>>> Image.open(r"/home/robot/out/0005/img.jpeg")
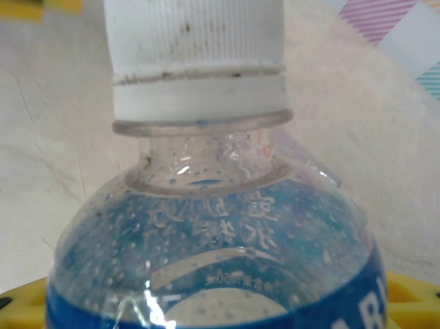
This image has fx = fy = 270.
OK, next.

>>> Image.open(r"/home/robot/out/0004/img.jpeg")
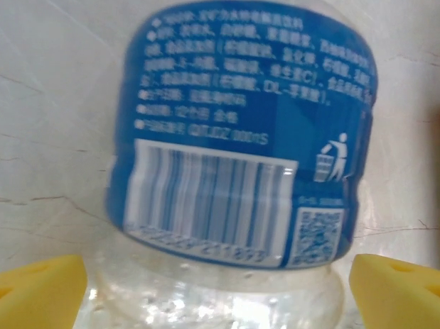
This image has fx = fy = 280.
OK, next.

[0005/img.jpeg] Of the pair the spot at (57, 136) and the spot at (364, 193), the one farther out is the spot at (364, 193).
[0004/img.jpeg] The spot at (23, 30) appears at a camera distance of 3.5 inches.
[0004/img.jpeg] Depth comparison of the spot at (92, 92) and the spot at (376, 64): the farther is the spot at (376, 64).
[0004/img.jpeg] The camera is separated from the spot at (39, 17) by 3.5 inches.
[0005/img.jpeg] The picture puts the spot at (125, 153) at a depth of 11.9 inches.
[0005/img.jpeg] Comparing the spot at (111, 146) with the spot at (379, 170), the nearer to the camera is the spot at (111, 146).
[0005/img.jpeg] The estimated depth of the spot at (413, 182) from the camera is 14.3 inches.
